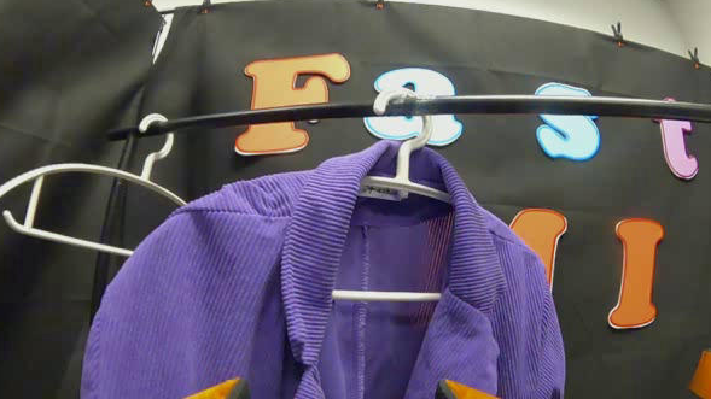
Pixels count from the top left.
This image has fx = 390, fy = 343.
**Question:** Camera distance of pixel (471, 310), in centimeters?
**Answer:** 25.7

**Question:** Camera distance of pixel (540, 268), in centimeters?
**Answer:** 32.2

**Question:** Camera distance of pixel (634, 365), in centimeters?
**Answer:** 66.7

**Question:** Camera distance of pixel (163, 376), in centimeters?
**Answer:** 17.5

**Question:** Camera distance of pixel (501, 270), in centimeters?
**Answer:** 28.3

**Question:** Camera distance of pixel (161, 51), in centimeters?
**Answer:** 97.0

